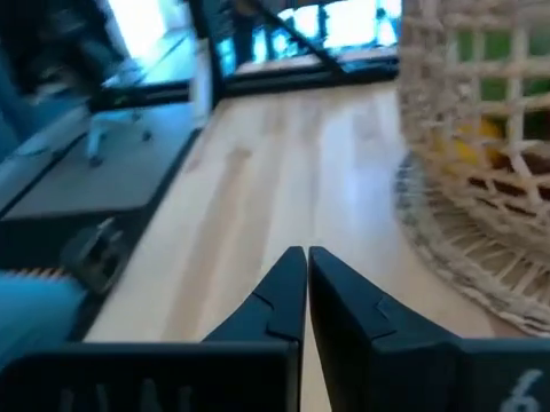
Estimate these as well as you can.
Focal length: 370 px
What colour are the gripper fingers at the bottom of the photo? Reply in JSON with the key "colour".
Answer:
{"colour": "black"}
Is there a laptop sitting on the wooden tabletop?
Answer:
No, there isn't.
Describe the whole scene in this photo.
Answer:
A pale wooden tabletop fills the middle of the view, with a woven, open-mesh item on the right side holding something yellow and green. Dark gripper fingers reach in from the bottom edge. The background is blurry, with bright windows and what looks like the wheeled base of a chair on the floor to the left.
which is nearer, point x=260, y=215 or the basket at pixel x=520, y=172
Answer:
the basket at pixel x=520, y=172
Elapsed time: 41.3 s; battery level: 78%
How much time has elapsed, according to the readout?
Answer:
41.3 s
